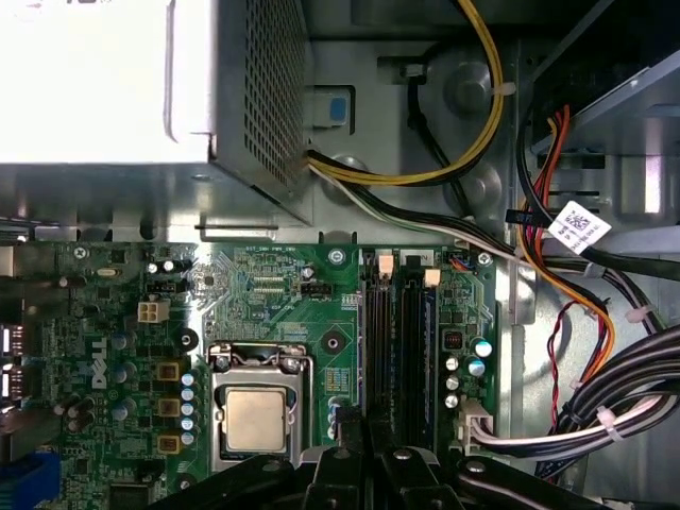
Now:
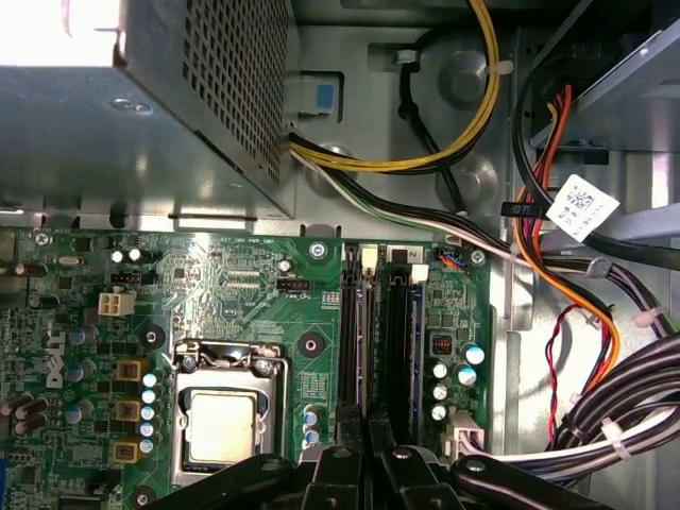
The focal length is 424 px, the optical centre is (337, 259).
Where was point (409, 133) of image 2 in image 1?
[418, 142]
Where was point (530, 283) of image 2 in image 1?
[533, 279]
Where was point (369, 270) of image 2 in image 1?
[385, 275]
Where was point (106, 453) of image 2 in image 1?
[150, 445]
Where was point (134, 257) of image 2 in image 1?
[168, 268]
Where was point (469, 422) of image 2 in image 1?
[479, 409]
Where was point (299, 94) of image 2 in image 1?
[312, 107]
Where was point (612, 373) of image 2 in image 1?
[606, 366]
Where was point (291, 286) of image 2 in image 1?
[314, 290]
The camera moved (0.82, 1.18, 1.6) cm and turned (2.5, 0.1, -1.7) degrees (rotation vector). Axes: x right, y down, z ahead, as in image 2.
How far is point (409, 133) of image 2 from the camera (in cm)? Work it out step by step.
Match in image 1: (418, 142)
Lens distortion: small
Corrected for the turn = (418, 142) rotated by (-2.5, -0.1, 1.7) degrees = (419, 164)
Disparity in y = 164 - 133 = 31 px
Pixels from centre = 164 - 259 = -95 px
Depth = (focal length × move down - pixels from centre × move ahead) / disparity = (424 × 1.18 - (-95) × 1.6) / 31 = (500.32 - (-152)) / 31 = 652.32 / 31 = 21.0 cm
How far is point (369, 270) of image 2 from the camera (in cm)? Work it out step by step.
Match in image 1: (385, 275)
Lens distortion: small
Corrected for the turn = (385, 275) rotated by (-2.5, -0.1, 1.7) degrees = (384, 295)
Disparity in y = 295 - 270 = 25 px
Pixels from centre = 295 - 259 = 36 px
Depth = (focal length × move down - pixels from centre × move ahead) / disparity = (424 × 1.18 - 36 × 1.6) / 25 = (500.32 - 57.6) / 25 = 442.72 / 25 = 17.7 cm
